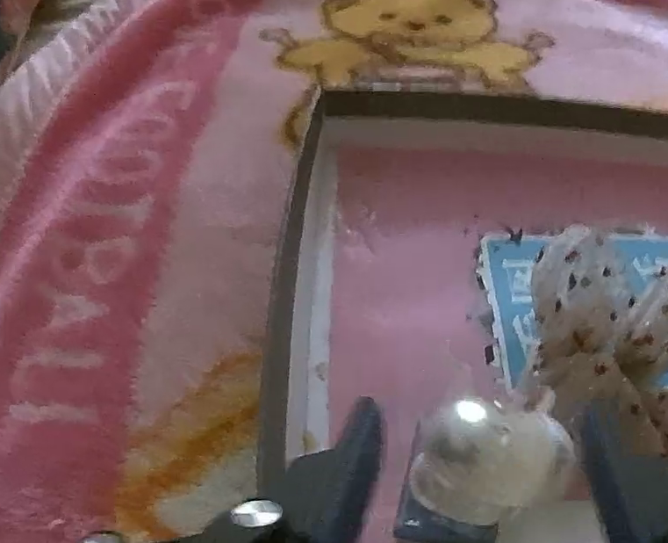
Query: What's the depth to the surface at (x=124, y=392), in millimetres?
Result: 206 mm
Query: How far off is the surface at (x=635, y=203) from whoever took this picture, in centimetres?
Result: 25.3 cm
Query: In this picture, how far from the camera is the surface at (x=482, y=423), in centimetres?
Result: 12.2 cm
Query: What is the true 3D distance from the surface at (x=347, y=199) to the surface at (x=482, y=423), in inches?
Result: 6.2 in
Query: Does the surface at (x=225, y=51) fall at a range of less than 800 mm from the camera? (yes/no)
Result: Yes
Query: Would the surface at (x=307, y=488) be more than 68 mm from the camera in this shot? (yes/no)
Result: Yes
